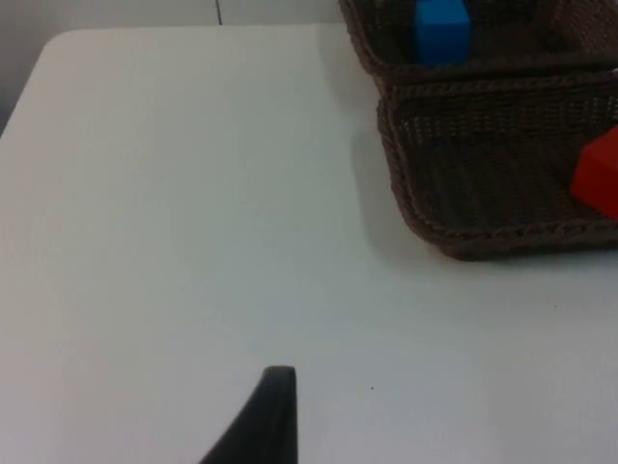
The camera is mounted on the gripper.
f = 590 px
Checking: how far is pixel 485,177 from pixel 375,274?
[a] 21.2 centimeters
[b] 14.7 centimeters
b
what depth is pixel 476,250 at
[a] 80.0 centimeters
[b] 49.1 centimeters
b
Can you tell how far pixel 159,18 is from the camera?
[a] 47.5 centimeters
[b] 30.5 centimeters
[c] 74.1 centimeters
c
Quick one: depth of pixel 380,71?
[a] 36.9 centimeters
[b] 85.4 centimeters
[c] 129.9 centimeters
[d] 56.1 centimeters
d
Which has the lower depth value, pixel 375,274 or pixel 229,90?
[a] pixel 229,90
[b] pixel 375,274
b
